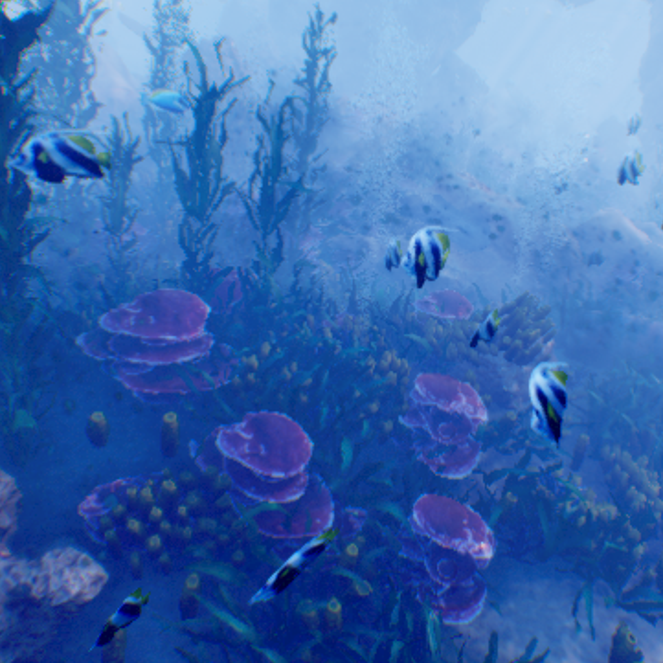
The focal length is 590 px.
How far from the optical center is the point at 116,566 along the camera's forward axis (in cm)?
694

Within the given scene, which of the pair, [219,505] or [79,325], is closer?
[219,505]

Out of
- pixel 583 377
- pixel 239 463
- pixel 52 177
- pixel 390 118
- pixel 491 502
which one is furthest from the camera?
pixel 390 118

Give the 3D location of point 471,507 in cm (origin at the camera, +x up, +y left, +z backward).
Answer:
(-209, -173, -721)

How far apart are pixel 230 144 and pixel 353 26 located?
1962cm

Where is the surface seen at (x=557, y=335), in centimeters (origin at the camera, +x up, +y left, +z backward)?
(-7, -515, -1276)

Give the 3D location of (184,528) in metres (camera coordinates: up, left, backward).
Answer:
(-2.03, 1.48, -6.98)

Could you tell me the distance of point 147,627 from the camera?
21.3 feet

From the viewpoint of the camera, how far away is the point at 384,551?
6.94m

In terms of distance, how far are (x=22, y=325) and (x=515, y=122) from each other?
43.1 metres

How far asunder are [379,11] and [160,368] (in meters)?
31.3

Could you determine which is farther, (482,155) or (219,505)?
(482,155)

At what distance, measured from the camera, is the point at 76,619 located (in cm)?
655

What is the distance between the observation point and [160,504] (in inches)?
277

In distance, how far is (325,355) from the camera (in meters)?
8.35

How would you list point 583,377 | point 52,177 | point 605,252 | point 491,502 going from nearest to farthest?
point 52,177 < point 491,502 < point 583,377 < point 605,252

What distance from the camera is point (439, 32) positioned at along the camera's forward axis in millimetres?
30886

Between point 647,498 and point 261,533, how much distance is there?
5.12 metres

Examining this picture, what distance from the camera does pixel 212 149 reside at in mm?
8501

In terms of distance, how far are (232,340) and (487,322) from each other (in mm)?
4945

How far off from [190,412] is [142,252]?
18.3 ft

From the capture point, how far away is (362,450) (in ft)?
27.1

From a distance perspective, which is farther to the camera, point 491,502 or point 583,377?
point 583,377
